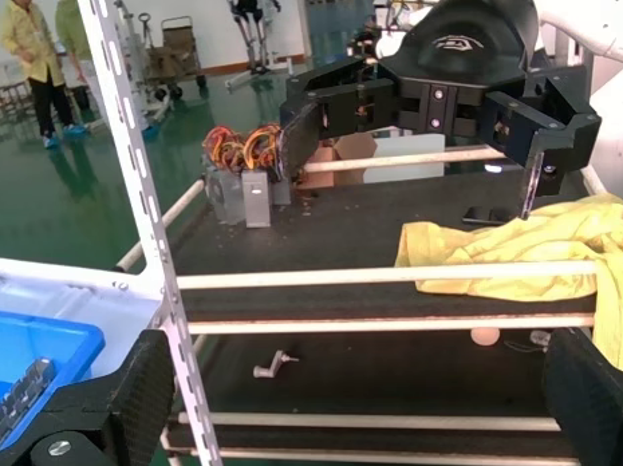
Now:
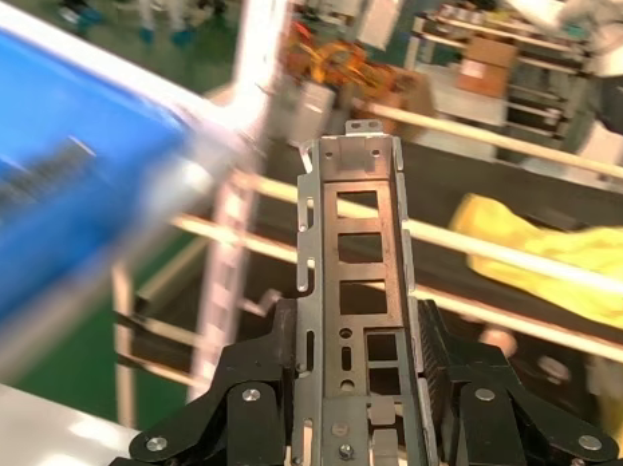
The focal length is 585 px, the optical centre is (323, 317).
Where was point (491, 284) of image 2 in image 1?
[436, 298]
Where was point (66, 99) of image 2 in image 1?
[32, 339]
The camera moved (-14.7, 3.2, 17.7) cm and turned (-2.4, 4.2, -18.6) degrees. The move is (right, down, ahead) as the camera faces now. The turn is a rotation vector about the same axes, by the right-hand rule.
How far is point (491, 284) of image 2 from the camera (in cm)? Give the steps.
In image 1: (436, 298)
Lens distortion: small
Corrected for the turn = (436, 298) rotated by (2.4, -4.2, 18.6) degrees = (397, 304)
Parallax in x = 397 - 491 = -94 px
Pixels from centre = 397 - 323 = 74 px
Depth = (focal length * move right - pixels from centre * move ahead) / parallax = (585 * (-14.7) - 74 * 17.7) / (-94) = (-8599.5 - 1309.8) / (-94) = -9909.3 / (-94) = 105.4 cm
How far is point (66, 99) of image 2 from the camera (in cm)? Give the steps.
In image 1: (32, 339)
Lens distortion: small
Corrected for the turn = (32, 339) rotated by (2.4, -4.2, 18.6) degrees = (-11, 210)
Parallax in y = 210 - 99 = 111 px
Pixels from centre = 210 - 317 = -107 px
Depth = (focal length * move down - pixels from centre * move ahead) / parallax = (585 * 3.2 - (-107) * 17.7) / 111 = (1872 - (-1893.9)) / 111 = 3765.9 / 111 = 33.9 cm
